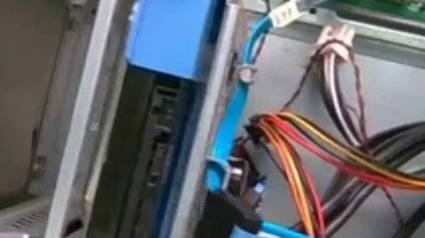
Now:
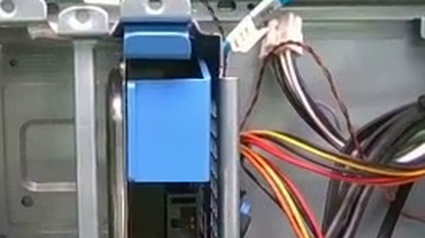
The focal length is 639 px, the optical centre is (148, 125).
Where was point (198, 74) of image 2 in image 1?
out of view
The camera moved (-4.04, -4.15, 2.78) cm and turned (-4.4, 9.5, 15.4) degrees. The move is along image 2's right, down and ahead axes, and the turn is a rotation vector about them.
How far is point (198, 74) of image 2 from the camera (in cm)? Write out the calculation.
Match in image 1: out of view, so can't triangulate
Estimated depth ≈ 16.4 cm
